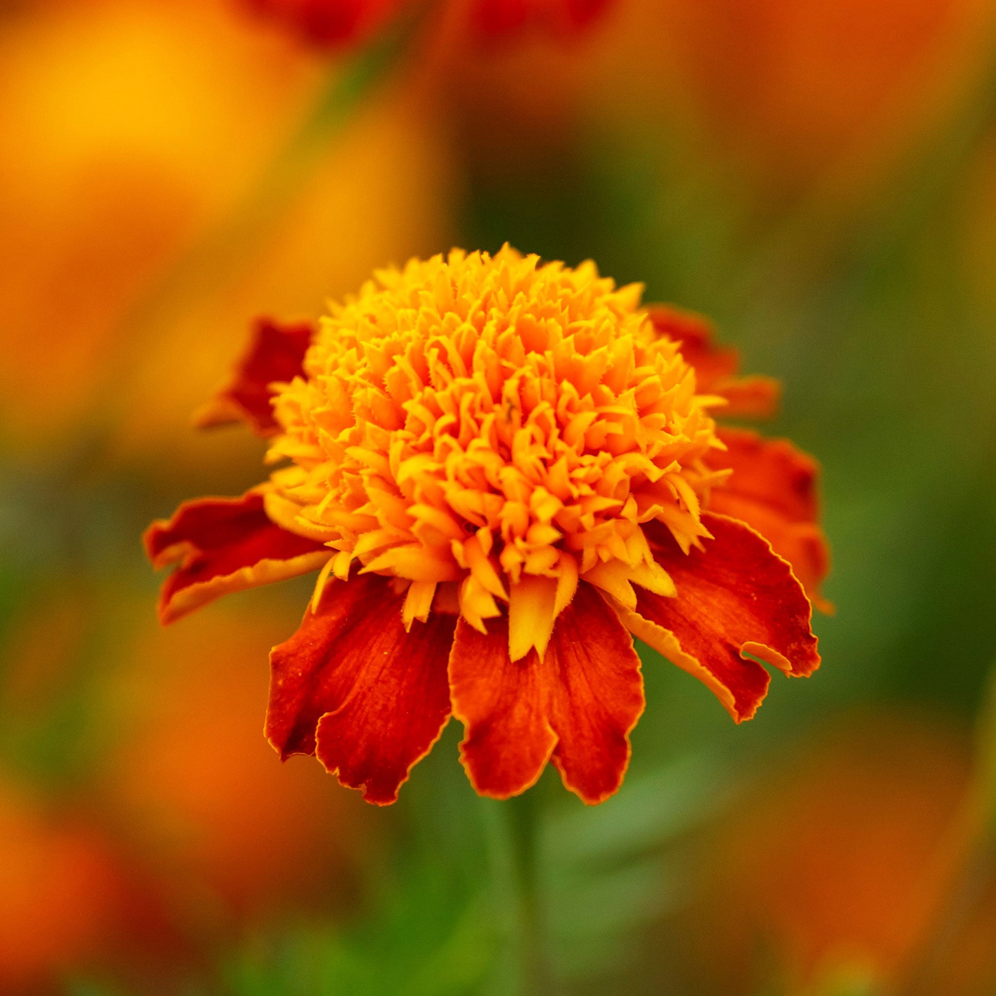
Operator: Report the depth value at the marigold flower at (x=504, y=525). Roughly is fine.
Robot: ~109 mm
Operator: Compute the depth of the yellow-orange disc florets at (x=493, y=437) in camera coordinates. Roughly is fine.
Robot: ~111 mm
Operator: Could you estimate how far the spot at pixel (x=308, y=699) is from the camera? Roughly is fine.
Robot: ~110 mm
